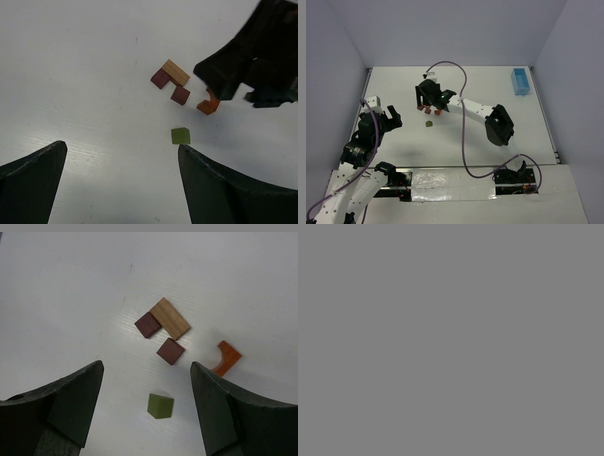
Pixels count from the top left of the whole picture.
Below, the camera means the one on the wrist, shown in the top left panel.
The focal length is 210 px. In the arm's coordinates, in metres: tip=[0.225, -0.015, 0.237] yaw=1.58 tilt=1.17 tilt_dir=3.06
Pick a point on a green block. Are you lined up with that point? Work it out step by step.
Green block: at (180, 136)
Spot straight below the gripper: (99, 169)
Gap right in the image ≈ 0.149 m
Gap up in the image ≈ 0.064 m
Image right, in the arm's axes = (cos(yaw), sin(yaw)) = (cos(1.58), sin(1.58)) = (-0.009, 1.000)
Image up, in the arm's axes = (-sin(yaw), cos(yaw)) = (-1.000, -0.009)
Move = gap right × image right + gap up × image up = 0.149 × (-0.009, 1.000) + 0.064 × (-1.000, -0.009) = (-0.065, 0.148) m
Goal = tip + move = (0.225, -0.015) + (-0.065, 0.148) = (0.160, 0.133) m
Length of the move = √((-0.065)² + 0.148²) = 0.162 m
Lined up (within 0.02 m)? 0.162 ≥ 0.02, so no
